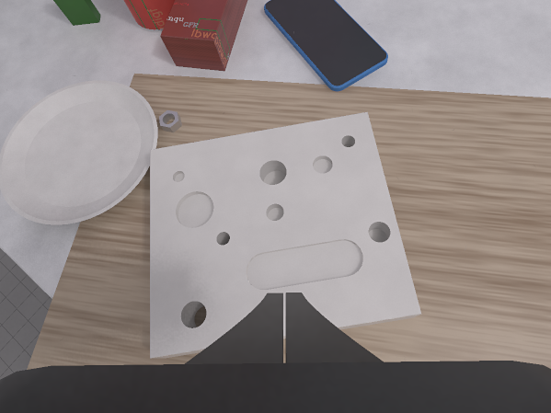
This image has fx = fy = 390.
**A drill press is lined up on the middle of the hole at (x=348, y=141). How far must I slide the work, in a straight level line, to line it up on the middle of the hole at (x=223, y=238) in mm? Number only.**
137

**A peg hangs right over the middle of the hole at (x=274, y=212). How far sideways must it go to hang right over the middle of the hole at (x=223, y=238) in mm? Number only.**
48

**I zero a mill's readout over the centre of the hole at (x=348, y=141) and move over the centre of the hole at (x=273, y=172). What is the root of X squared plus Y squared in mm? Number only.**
72

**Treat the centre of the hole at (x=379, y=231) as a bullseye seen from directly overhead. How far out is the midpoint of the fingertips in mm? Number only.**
94

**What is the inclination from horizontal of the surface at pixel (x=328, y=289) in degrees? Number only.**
0

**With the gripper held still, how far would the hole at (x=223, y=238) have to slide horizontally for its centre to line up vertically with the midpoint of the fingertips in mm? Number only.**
97

